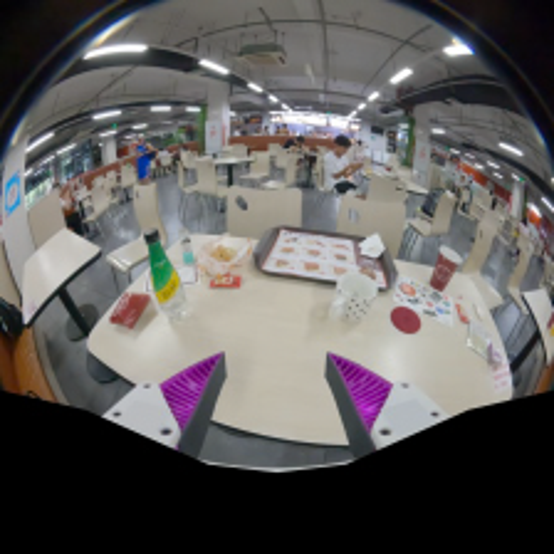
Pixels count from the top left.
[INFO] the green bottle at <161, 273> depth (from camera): 36.9 cm
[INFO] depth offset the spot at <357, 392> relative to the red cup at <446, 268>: -40.4 cm
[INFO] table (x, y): <273, 347>
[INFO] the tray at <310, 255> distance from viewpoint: 66.7 cm
